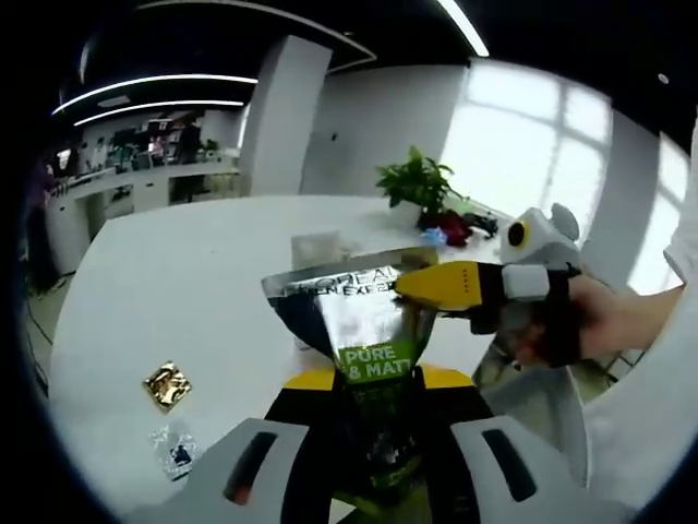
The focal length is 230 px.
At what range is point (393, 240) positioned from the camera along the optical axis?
2.840 feet

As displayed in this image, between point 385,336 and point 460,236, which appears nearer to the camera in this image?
point 385,336

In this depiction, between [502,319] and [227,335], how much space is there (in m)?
0.355

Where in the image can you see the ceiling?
[273, 33]

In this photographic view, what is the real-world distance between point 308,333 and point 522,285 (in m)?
0.127

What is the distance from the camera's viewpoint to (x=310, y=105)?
2.298 meters

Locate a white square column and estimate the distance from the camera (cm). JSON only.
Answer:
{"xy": [275, 129], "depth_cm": 218.8}

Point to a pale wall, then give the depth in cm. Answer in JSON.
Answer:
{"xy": [382, 120], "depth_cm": 244.7}

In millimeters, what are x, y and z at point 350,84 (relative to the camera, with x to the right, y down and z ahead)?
(-297, -2688, 2570)

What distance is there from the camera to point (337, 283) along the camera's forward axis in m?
0.135

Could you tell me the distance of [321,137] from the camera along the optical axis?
10.023ft

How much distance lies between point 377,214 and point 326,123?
2682 millimetres

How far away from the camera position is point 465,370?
13.57 inches

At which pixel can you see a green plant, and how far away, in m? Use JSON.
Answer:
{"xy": [417, 182], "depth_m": 0.988}

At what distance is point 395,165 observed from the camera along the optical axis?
1.009 meters

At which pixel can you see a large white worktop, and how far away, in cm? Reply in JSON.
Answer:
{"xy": [185, 284], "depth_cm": 35.8}

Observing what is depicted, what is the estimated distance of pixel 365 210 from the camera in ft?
4.031

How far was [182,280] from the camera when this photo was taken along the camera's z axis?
1.200 feet

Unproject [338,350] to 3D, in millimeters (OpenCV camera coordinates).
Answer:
(-16, 42, 112)

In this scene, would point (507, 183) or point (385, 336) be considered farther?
point (507, 183)

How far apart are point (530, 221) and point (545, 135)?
7.532 ft

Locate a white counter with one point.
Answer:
[142,180]

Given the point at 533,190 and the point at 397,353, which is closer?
the point at 397,353
